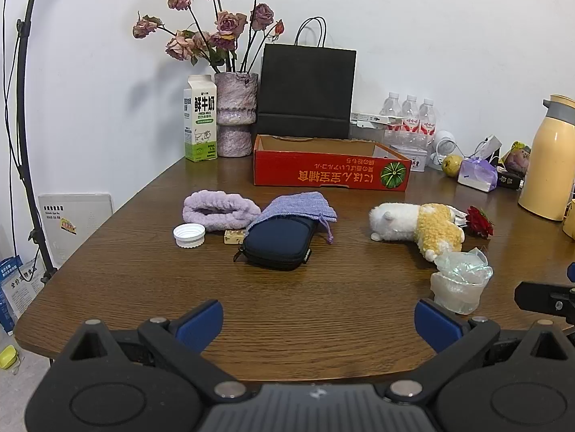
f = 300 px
Looking at the navy zip pouch and the open red cardboard box, the one further back is the open red cardboard box.
Width-wise, the fluffy purple headband comes in at 5.0 cm.
Of the round wooden table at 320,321 and the black paper bag at 306,92, the one in front from the camera's view is the round wooden table.
Looking through the camera, the lilac knitted drawstring bag at 294,209 is about 38.3 cm away.
The milk carton sits 70.0 cm from the camera.
